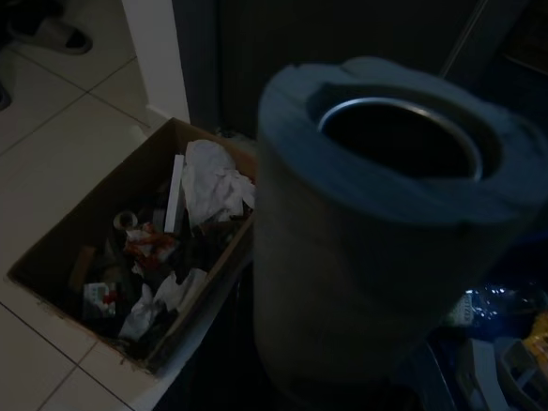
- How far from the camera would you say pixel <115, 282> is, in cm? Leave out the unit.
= 53.5
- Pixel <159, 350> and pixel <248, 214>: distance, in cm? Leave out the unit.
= 23.7
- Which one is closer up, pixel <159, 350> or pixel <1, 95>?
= pixel <159, 350>
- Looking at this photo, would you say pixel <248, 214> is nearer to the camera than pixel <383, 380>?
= No.
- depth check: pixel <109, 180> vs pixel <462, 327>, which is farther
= pixel <109, 180>
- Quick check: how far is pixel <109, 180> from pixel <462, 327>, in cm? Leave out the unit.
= 48.2
